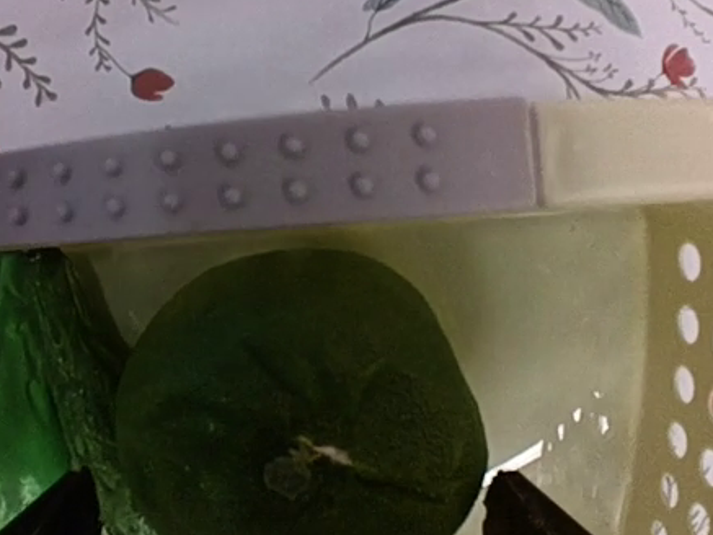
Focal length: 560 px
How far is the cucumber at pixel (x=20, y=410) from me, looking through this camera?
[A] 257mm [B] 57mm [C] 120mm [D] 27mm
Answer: [C] 120mm
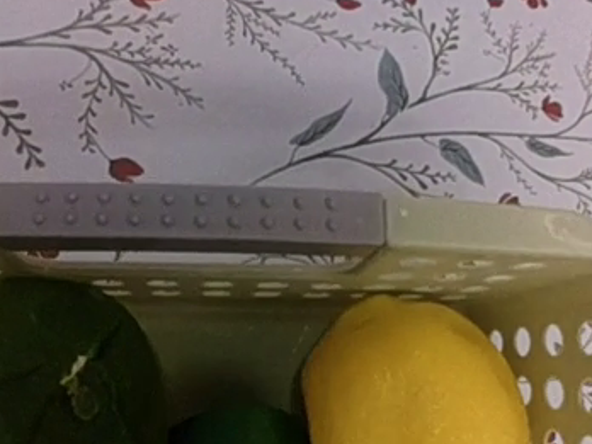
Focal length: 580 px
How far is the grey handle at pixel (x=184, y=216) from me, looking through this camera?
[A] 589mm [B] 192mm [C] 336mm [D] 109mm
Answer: [D] 109mm
